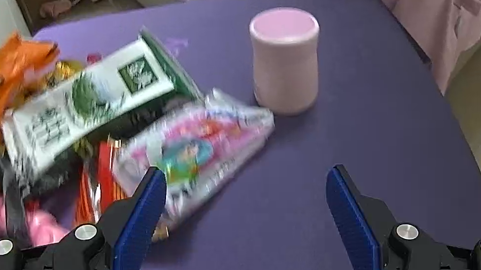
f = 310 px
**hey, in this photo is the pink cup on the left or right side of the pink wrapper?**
right

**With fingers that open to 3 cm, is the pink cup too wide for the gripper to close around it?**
yes

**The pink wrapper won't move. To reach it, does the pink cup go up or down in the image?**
down

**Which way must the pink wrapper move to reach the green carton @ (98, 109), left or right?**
left

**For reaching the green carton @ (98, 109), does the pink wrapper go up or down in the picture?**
up

